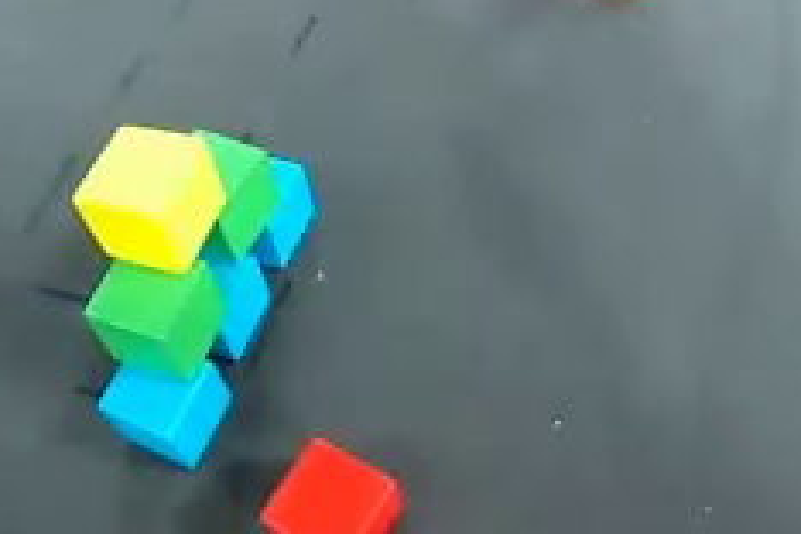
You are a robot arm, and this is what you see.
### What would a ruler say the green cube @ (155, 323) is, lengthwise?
1.6 inches.

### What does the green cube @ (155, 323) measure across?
1.2 inches.

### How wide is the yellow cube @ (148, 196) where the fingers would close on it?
1.5 inches.

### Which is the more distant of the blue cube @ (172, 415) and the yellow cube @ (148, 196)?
The blue cube.

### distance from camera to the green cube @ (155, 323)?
8.3 inches.

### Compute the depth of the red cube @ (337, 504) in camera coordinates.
8.1 inches.

